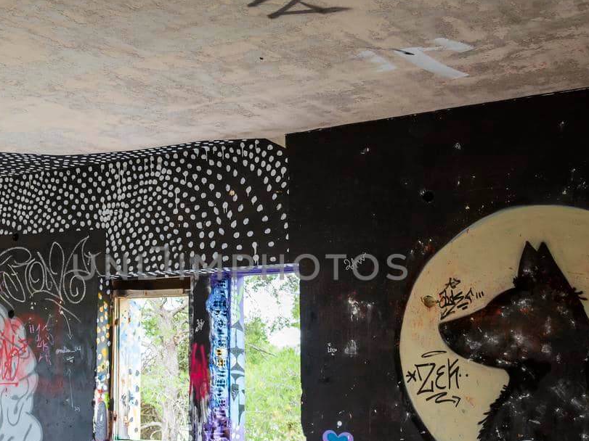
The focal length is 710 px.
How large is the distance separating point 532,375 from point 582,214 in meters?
0.97

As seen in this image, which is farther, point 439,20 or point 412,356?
point 412,356

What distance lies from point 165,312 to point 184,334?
51 centimetres

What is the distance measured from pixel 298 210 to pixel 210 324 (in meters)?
1.08

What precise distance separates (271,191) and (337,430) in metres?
1.73

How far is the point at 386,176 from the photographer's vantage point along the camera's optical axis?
4.79m

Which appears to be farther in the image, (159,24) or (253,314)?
(253,314)

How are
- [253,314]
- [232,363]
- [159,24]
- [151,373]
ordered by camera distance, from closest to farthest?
1. [159,24]
2. [232,363]
3. [151,373]
4. [253,314]

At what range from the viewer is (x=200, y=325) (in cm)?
527

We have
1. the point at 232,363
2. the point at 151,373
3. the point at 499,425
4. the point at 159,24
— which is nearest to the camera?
the point at 159,24

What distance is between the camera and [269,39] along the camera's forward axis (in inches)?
136

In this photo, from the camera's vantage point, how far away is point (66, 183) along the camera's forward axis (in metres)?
6.01

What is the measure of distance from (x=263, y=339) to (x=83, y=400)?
4147 mm

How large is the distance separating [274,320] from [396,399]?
4792mm

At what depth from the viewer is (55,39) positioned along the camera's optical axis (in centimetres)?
334

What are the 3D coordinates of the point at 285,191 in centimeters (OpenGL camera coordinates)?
(-7, 20, -512)

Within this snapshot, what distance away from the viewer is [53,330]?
19.0 feet

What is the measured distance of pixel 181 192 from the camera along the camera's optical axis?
5521 millimetres

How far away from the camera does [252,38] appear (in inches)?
135

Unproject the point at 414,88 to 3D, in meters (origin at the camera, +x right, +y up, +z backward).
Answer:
(0.68, 0.75, -4.23)

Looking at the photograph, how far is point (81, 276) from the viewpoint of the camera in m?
5.77

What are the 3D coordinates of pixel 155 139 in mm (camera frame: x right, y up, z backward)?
(-1006, 583, -5141)

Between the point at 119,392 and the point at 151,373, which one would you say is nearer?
the point at 119,392
